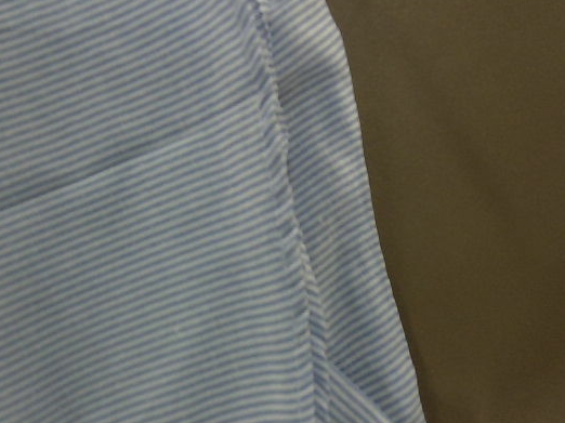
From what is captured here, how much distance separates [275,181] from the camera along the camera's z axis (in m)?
0.132

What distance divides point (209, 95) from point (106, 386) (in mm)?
84

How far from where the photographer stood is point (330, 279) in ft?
0.474

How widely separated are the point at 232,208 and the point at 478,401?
9.4 cm

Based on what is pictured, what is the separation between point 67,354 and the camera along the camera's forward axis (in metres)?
0.134

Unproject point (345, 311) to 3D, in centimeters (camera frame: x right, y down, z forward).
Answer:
(1.8, 2.9, 14.5)

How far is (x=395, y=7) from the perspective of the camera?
15.2 centimetres

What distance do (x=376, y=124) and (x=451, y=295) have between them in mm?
56

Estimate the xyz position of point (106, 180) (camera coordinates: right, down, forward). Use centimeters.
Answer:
(-4.8, -0.9, 13.5)

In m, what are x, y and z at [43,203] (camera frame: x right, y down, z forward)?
(-0.065, -0.002, 0.134)

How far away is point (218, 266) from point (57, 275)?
4.3 centimetres

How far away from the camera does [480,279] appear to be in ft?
0.501

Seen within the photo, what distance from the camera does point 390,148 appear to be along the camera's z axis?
152mm

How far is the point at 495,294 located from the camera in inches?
6.02

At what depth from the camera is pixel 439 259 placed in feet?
0.501

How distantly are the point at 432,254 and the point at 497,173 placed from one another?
1.24 inches

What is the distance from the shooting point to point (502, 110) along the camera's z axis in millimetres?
153

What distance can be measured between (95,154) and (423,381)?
0.116m
